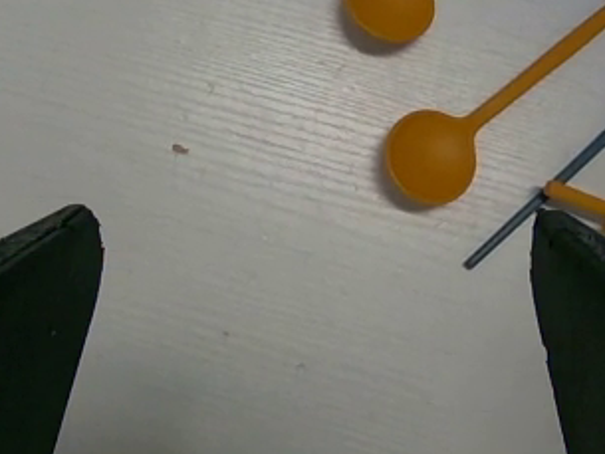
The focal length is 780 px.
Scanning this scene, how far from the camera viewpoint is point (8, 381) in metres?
0.115

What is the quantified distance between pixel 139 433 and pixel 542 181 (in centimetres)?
20.2

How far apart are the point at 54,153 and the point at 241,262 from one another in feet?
0.297

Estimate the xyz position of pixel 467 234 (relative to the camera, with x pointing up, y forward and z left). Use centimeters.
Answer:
(-0.3, 34.2, -7.2)

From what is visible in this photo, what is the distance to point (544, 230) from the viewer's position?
5.45 inches

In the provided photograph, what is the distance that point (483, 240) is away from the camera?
342mm

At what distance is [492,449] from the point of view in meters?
0.339

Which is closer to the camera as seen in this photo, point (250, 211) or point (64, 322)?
point (64, 322)

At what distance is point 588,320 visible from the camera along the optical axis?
11.4 centimetres

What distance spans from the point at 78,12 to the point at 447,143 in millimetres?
168

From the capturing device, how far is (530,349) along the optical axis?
0.342m

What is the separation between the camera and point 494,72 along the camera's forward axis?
345mm

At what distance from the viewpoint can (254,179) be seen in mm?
336

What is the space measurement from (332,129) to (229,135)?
0.045 metres

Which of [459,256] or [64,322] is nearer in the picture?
[64,322]

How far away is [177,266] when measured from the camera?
33.2 cm

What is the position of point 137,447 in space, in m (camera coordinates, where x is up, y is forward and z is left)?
(-0.088, 0.329, 0.066)

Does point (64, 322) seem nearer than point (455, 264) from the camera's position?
Yes

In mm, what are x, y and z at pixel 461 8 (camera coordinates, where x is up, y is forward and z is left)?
(100, 345, -73)

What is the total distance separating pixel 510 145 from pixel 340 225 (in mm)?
85

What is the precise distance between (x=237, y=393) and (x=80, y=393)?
63 millimetres
